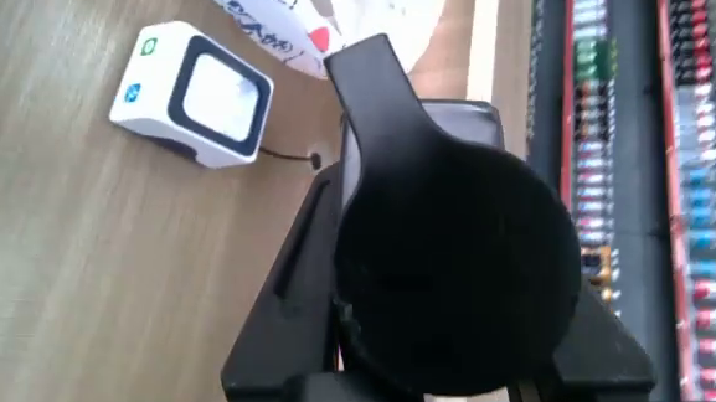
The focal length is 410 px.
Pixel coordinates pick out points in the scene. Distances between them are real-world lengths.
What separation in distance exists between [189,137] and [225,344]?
9.15 inches

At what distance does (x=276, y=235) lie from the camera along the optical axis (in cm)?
51.2

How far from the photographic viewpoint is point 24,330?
0.931 feet

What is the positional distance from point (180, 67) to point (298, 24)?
0.12 m

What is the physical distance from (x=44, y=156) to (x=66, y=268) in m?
0.08

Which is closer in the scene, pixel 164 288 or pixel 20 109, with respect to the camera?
pixel 20 109

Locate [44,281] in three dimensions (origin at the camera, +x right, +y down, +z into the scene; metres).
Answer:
(-0.222, 0.057, 0.292)

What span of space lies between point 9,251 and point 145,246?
9.7 cm

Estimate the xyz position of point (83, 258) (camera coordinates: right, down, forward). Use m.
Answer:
(-0.209, 0.044, 0.315)

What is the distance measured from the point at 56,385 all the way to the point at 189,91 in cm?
24.1

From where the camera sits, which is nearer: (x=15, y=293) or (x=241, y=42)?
(x=15, y=293)

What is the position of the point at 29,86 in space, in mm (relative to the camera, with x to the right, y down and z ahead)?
(-222, -78, 279)

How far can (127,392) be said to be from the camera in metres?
0.35

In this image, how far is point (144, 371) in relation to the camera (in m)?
0.36

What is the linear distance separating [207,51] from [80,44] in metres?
0.09

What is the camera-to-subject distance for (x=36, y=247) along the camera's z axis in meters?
0.29

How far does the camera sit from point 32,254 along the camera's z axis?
0.29m

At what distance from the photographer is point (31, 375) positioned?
28.9cm

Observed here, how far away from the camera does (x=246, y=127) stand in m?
0.38

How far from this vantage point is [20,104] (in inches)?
10.83

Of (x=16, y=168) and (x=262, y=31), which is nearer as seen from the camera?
(x=16, y=168)
